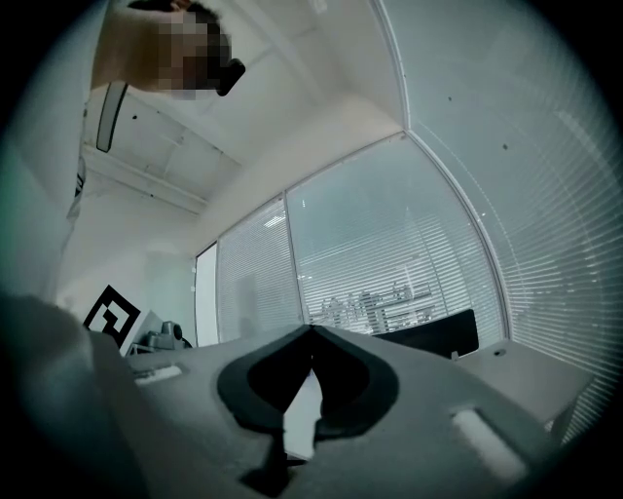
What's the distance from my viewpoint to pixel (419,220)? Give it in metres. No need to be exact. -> 0.7 metres.
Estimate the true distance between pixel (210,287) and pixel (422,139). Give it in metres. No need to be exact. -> 2.6 metres.
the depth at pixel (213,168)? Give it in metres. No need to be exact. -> 1.9 metres.
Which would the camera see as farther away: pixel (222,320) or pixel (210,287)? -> Pixel (210,287).
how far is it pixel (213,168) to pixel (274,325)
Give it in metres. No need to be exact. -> 2.4 metres.
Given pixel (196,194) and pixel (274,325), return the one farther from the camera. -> Pixel (196,194).
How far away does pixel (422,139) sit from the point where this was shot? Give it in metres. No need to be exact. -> 0.7 metres.
